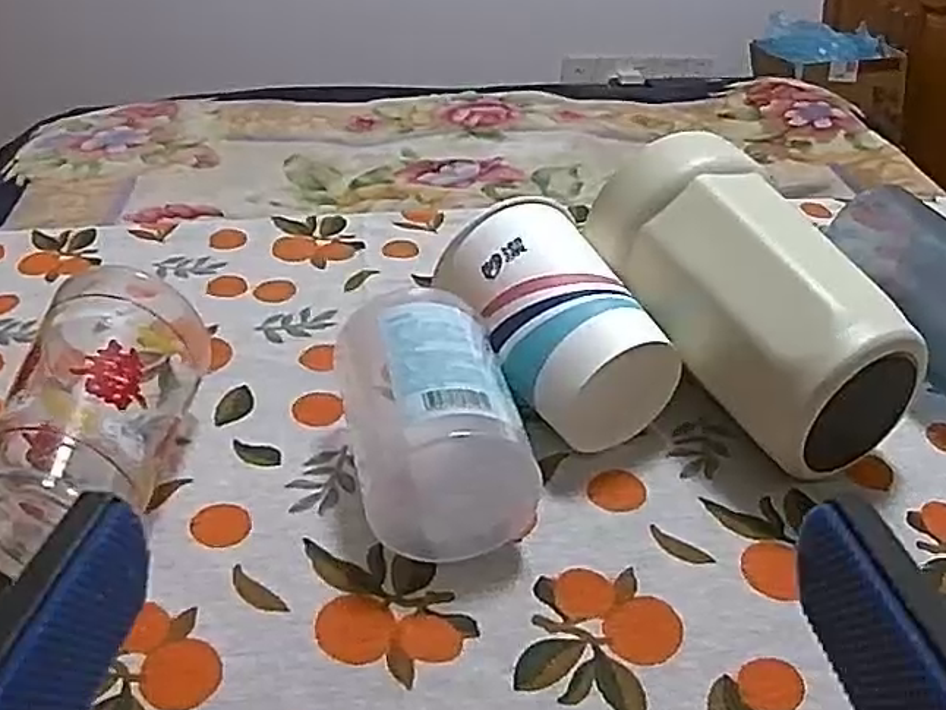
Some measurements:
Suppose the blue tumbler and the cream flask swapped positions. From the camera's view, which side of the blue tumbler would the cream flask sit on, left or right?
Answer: right
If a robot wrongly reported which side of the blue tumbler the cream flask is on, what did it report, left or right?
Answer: right
